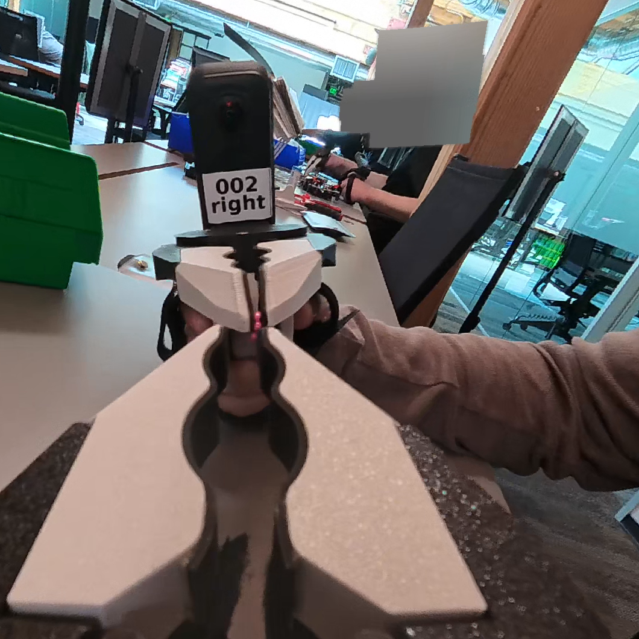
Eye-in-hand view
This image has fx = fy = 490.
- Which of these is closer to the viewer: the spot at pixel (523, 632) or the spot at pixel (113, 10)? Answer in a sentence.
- The nearer one is the spot at pixel (523, 632).
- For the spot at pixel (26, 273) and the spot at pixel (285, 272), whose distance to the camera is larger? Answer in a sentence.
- The spot at pixel (26, 273) is further away.
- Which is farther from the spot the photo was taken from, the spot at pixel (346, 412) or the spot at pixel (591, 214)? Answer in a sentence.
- The spot at pixel (591, 214) is further.
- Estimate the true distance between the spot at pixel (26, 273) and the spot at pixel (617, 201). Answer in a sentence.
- I get 194.7 inches.
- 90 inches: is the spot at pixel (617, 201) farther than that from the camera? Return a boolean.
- True
